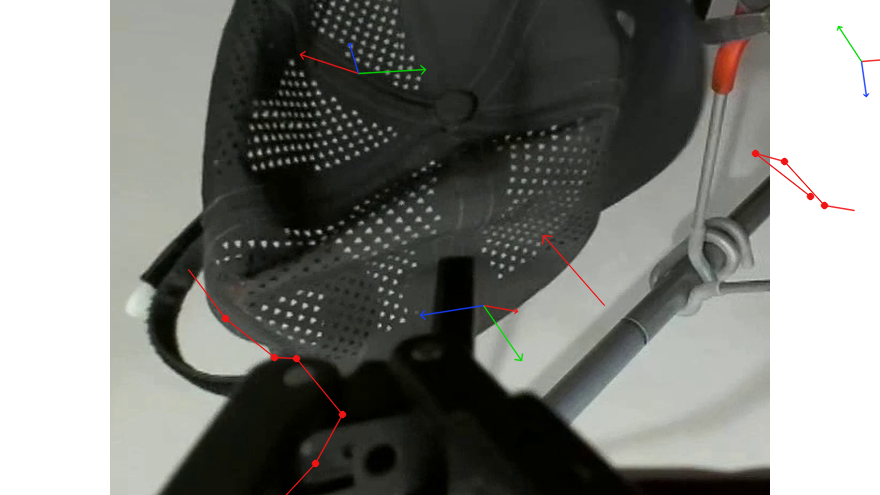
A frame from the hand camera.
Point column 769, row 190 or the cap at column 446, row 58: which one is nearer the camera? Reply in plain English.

Pretty sure it's the cap at column 446, row 58.

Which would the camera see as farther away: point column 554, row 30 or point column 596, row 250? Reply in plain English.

Point column 596, row 250, I'd say.

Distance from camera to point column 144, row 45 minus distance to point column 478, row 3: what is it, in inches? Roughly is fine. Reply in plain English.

20 in, approximately.

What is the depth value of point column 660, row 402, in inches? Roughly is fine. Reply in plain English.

Roughly 31 in.

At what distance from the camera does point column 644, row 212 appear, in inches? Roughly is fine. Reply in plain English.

Around 35 in.

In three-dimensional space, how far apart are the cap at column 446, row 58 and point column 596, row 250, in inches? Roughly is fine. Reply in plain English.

Around 24 in.

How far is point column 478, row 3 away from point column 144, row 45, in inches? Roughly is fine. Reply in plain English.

Somewhere around 24 in.

